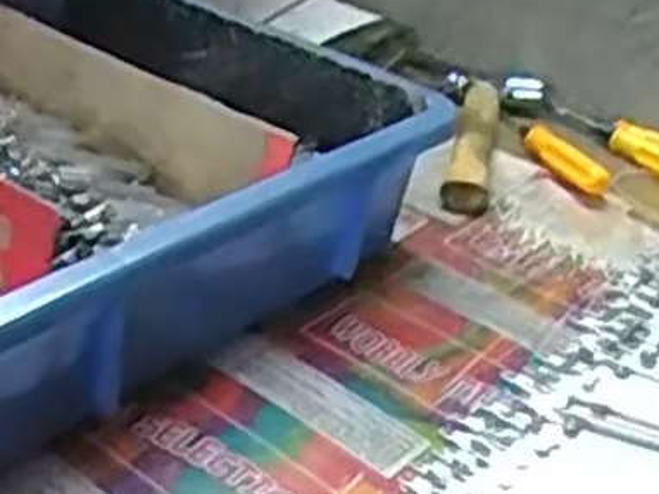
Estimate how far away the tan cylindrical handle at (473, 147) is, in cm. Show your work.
Edges: (485, 81), (461, 214)
Real span ≈ 7.6 cm
Apparent span = √((485 − 461)² + (214 − 81)²) = 135 px
Focal length ≈ 1120 px
Distance from the camera = focal length × real span / apparent span = 1120 × 7.6 / 135 = 63.1 cm
